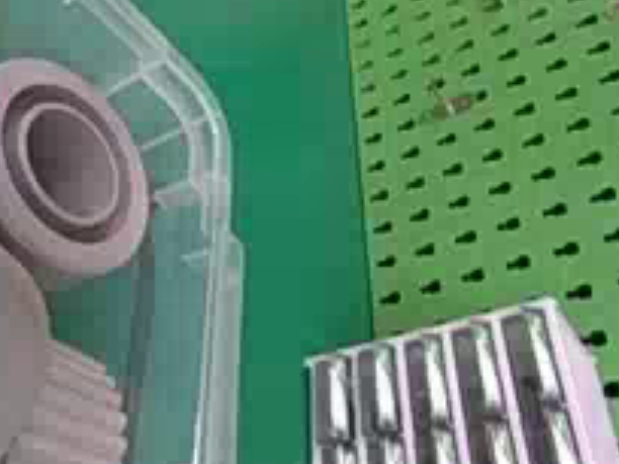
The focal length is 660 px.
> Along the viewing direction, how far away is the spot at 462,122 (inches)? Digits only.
33.3
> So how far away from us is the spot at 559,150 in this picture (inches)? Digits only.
29.7
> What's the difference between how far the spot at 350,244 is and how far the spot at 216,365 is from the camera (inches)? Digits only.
20.7
